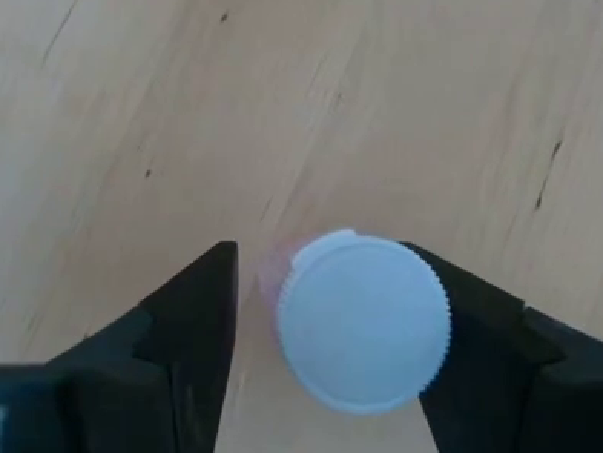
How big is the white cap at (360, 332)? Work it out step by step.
True span ≈ 2.6 cm
Endpoints: (341, 410), (384, 239)
Apparent span = √((384 − 341)² + (410 − 239)²) = 176 px
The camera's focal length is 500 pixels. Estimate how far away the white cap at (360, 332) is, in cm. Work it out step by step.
Distance = focal length × true span ÷ apparent span = 500 × 2.6 ÷ 176 = 7.4 cm
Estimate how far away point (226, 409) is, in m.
0.129
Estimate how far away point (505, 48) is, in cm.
14.3
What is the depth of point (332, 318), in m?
0.074
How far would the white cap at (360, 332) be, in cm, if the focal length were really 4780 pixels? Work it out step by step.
Distance = focal length × true span ÷ apparent span = 4780 × 2.6 ÷ 176 = 70.6 cm
